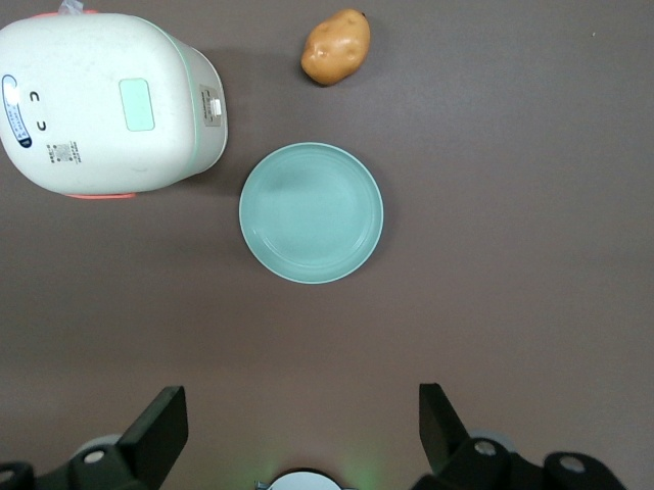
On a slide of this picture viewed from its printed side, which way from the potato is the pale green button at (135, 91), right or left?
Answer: left
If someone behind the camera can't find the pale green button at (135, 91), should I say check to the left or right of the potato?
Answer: left
